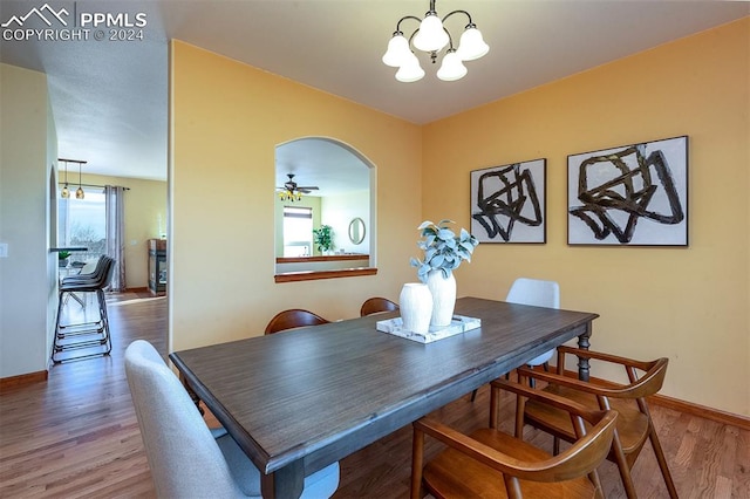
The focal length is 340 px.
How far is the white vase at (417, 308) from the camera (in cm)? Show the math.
Opposite edges: (415, 282), (415, 334)
Real span: about 22.6 cm
Apparent span = 334 - 282 = 52 px
Depth = focal length * real span / apparent span = 340 * 22.6 / 52 = 147.8 cm
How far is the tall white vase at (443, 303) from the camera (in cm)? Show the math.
Opposite edges: (438, 270), (443, 327)
Real span: about 26.7 cm
Apparent span = sqrt((443 - 438)^2 + (327 - 270)^2) = 57 px
Depth = focal length * real span / apparent span = 340 * 26.7 / 57 = 159.3 cm
